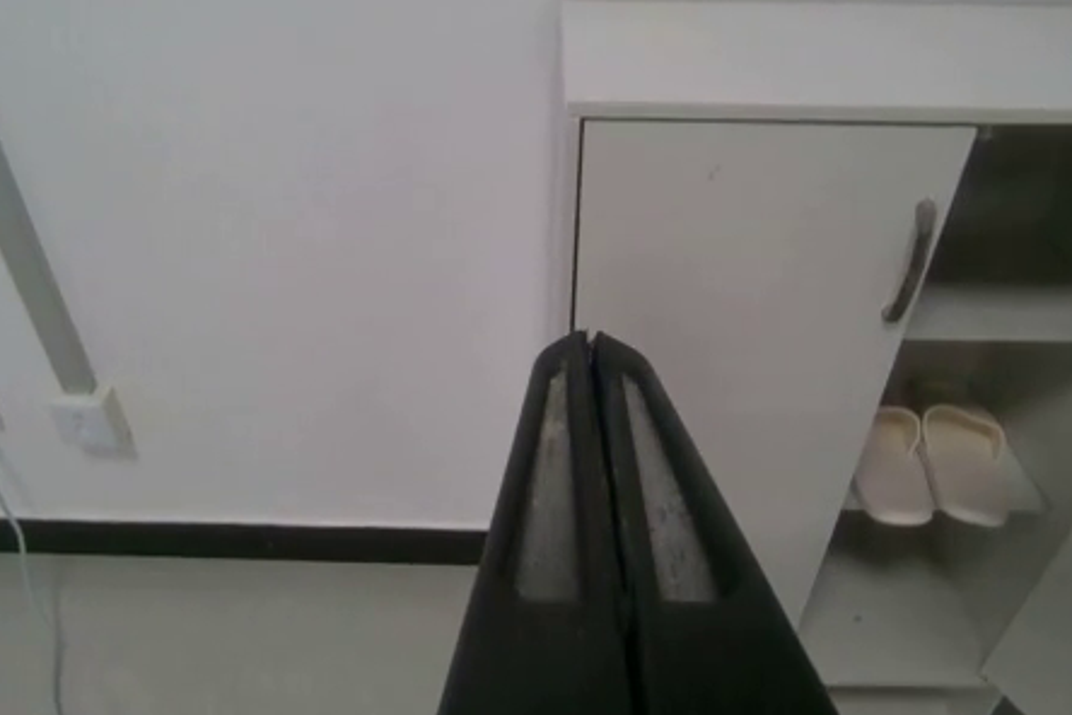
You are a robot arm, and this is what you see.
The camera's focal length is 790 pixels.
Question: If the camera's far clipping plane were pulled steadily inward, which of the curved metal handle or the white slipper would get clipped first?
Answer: the white slipper

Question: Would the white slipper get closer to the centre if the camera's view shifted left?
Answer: no

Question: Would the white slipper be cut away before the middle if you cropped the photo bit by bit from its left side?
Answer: no

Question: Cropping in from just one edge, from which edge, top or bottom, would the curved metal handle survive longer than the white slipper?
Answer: bottom

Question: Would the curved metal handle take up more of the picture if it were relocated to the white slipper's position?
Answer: no

